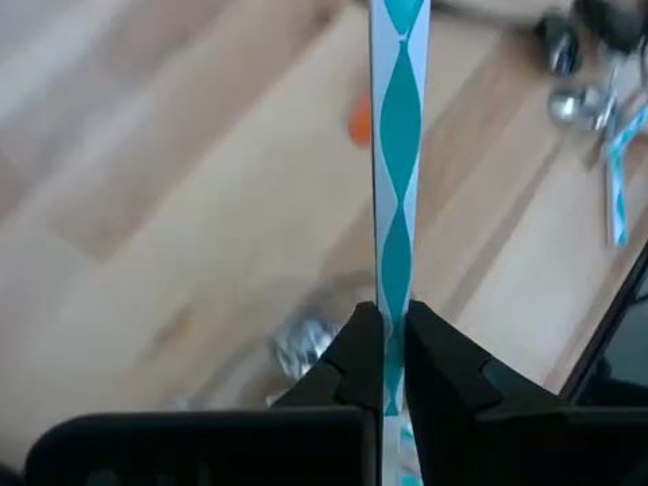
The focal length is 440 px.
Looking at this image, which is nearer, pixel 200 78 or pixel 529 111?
pixel 200 78

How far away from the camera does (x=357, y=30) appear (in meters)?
0.268

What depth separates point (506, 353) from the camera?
324 mm

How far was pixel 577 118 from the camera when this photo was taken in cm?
33.4

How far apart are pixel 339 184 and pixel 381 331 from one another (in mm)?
190

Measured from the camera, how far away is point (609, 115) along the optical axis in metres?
0.342

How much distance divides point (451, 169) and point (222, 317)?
0.588ft

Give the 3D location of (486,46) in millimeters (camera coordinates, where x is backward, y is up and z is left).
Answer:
(-304, 140, -116)

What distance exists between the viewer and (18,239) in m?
0.214

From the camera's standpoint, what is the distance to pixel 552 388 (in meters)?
0.344

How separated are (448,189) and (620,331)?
0.215 metres

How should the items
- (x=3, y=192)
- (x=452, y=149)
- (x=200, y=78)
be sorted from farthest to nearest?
(x=452, y=149)
(x=200, y=78)
(x=3, y=192)

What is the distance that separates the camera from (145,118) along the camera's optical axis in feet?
0.755

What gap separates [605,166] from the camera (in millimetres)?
352

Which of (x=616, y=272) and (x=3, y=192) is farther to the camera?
(x=616, y=272)

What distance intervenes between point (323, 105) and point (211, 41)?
2.76 inches

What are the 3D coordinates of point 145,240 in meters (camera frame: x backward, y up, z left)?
(-0.233, 0.001, 0.092)

